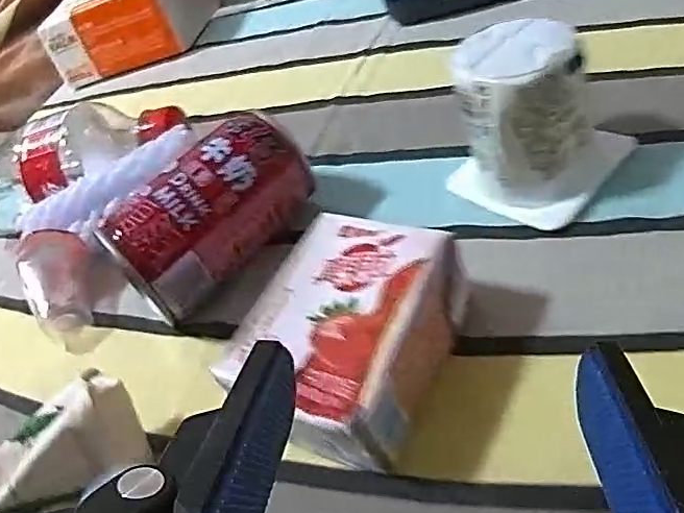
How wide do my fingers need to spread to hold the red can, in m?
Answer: 0.047m
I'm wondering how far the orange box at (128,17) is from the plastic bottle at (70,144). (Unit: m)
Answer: 0.189m
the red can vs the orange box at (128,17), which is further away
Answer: The orange box
